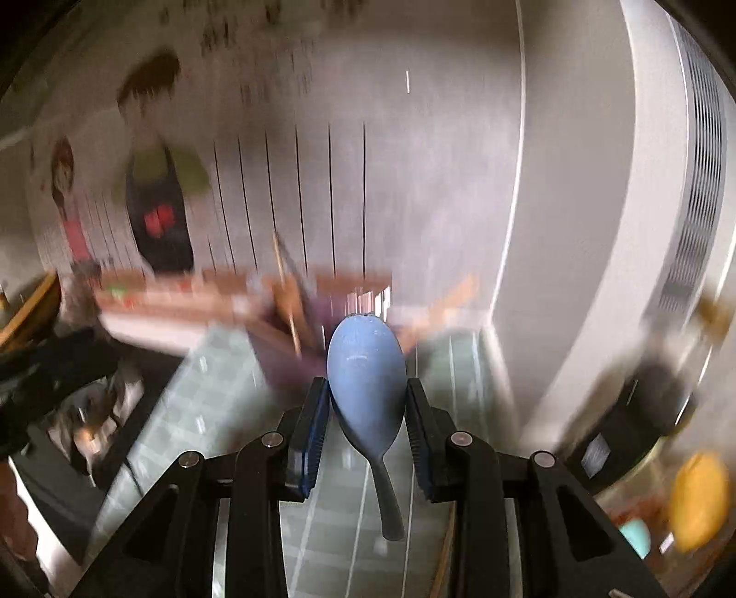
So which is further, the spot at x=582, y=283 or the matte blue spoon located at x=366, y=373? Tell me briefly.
It would be the spot at x=582, y=283.
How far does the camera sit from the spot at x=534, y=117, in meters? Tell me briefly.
0.208 m.
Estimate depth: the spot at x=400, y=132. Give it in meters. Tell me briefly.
0.269 m or so.
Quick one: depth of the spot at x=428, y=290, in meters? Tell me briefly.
I'd say 0.387 m.
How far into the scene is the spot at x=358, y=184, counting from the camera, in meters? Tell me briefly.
Roughly 0.313 m.
